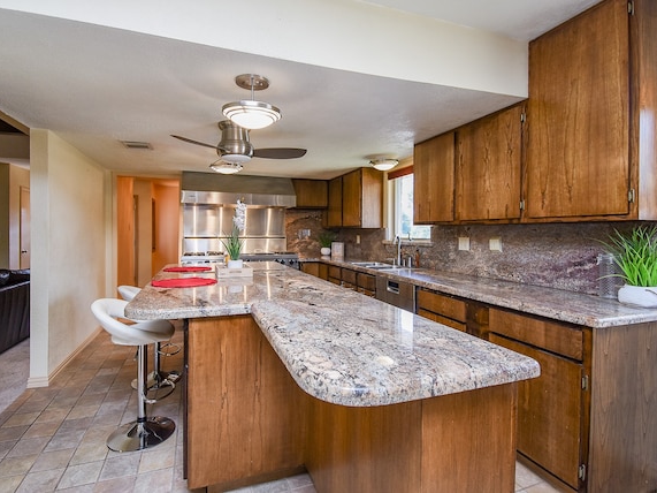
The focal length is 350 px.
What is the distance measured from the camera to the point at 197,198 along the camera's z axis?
470cm

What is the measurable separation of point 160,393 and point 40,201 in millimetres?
1860

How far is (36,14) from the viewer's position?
136 cm

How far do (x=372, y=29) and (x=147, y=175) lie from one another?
4345mm

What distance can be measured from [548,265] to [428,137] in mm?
1448

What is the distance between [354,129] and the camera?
2.91m

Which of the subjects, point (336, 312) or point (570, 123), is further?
point (570, 123)

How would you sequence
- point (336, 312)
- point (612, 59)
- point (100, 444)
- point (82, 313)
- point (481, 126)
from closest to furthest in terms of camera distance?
point (336, 312) → point (612, 59) → point (100, 444) → point (481, 126) → point (82, 313)

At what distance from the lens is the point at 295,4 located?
1.70m

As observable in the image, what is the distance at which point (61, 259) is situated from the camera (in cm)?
319

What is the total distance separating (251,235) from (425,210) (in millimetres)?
3150

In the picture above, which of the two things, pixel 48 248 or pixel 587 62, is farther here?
pixel 48 248

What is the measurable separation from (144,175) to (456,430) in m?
5.40

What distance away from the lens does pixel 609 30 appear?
1748mm

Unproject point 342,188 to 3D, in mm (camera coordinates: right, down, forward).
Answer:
(196, -839, 5077)

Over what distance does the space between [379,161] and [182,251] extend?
10.7 feet

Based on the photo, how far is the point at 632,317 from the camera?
159 cm

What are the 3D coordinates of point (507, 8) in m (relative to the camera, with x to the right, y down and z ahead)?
(0.93, -1.23, 1.83)

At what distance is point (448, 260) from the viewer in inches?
134

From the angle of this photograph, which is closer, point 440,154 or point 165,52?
point 165,52

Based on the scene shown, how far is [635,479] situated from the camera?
168cm

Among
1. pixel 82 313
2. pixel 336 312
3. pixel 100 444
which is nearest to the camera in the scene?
pixel 336 312

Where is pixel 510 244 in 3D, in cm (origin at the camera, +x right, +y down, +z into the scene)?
(139, -1, 270)
